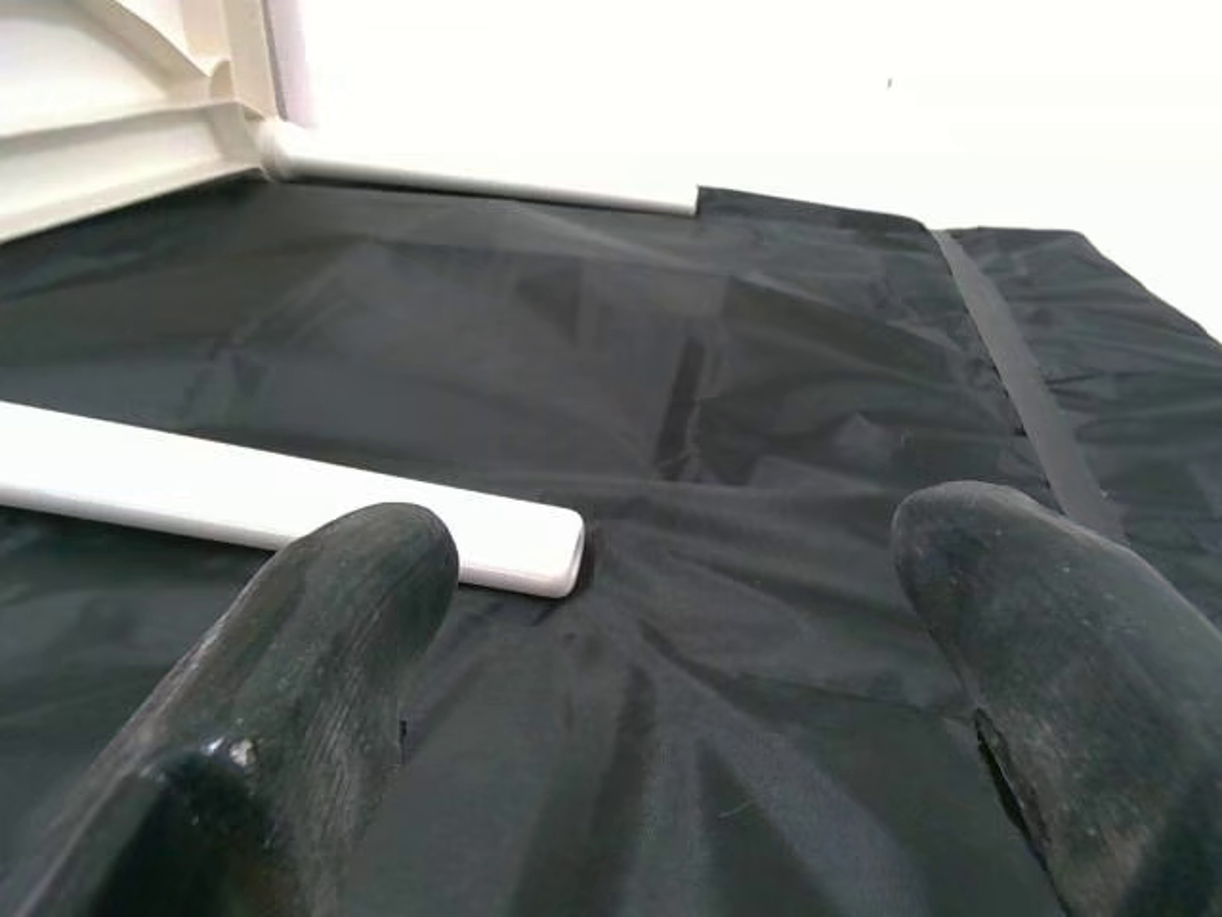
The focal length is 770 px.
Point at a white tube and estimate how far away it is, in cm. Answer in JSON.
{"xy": [294, 151], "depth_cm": 68.0}
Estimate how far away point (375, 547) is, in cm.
8.1
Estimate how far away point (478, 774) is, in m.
0.19
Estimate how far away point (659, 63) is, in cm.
65.4
